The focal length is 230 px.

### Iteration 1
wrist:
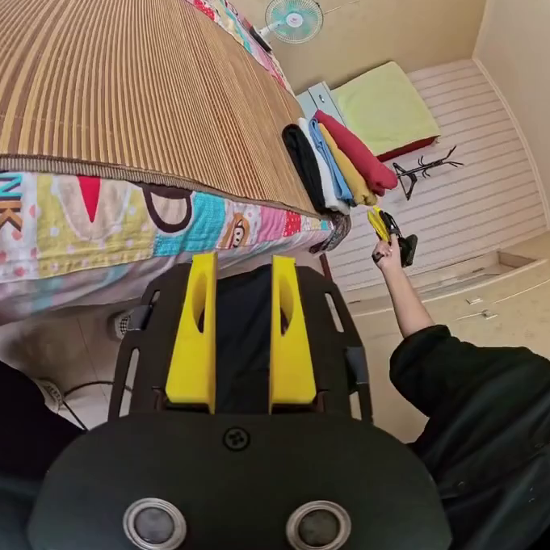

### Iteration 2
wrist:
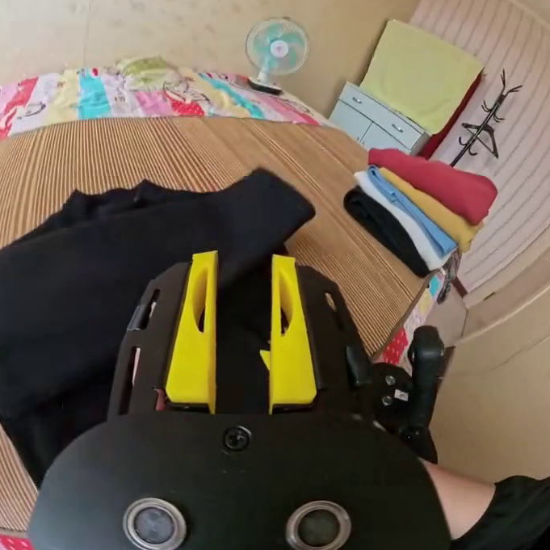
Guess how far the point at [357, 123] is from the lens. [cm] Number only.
200
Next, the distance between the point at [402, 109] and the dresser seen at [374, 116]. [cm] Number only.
31
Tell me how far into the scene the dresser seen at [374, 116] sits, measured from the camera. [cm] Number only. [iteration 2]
186
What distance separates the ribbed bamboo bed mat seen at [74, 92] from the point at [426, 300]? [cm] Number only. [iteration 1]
249
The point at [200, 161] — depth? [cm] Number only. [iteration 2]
56
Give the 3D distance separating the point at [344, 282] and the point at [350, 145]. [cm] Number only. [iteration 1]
246
